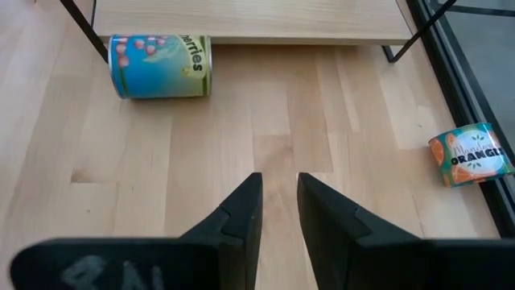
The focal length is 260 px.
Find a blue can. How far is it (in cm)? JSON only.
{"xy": [161, 55], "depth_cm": 26.1}
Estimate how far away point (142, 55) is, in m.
0.257
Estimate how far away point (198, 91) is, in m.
0.288
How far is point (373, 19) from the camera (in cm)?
36.2
